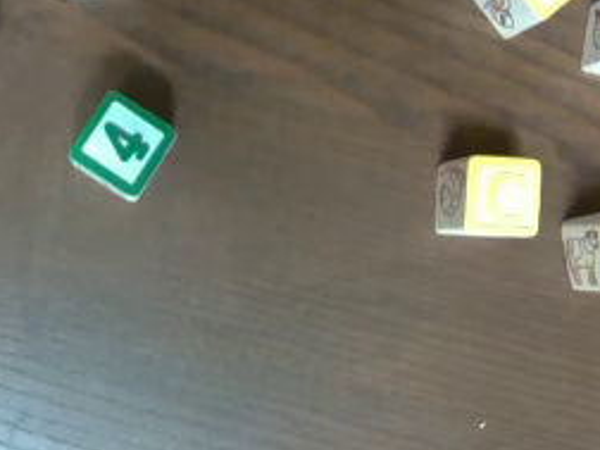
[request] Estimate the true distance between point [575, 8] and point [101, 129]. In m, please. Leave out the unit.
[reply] 0.211
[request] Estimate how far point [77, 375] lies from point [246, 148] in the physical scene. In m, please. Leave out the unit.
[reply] 0.115
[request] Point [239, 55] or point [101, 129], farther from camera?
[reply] point [239, 55]
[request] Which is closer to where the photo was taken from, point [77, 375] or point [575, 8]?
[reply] point [77, 375]
